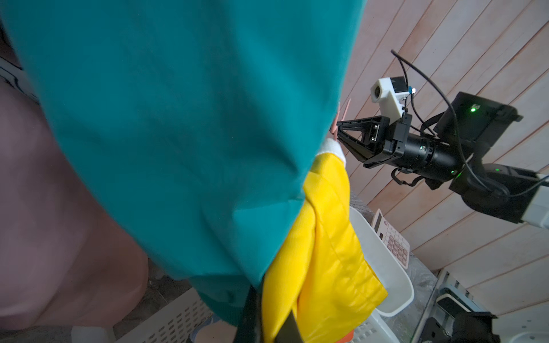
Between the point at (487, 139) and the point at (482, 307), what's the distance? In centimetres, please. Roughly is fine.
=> approximately 60 cm
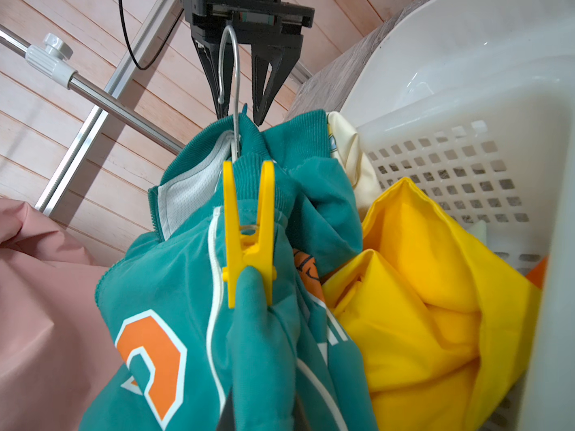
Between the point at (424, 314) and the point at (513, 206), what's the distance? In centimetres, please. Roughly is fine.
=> approximately 9 cm
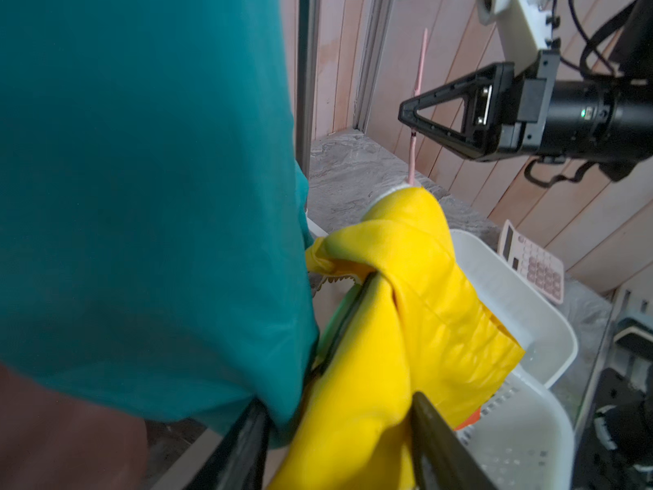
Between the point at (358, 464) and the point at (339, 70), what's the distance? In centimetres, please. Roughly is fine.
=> approximately 77 cm
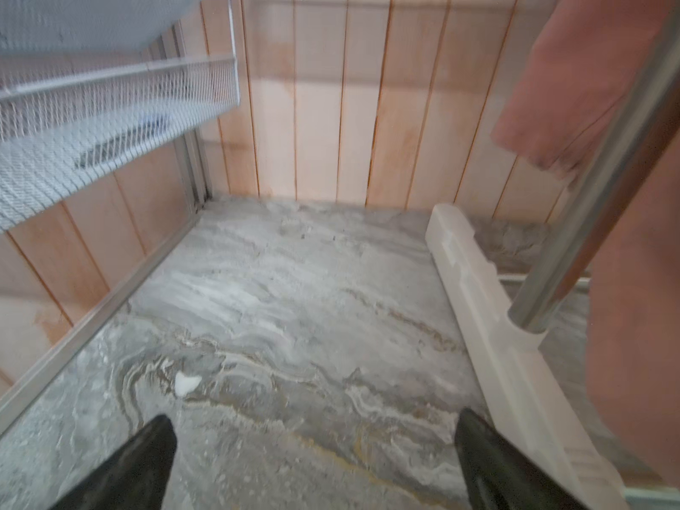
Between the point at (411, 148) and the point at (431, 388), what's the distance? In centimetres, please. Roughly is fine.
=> approximately 31 cm
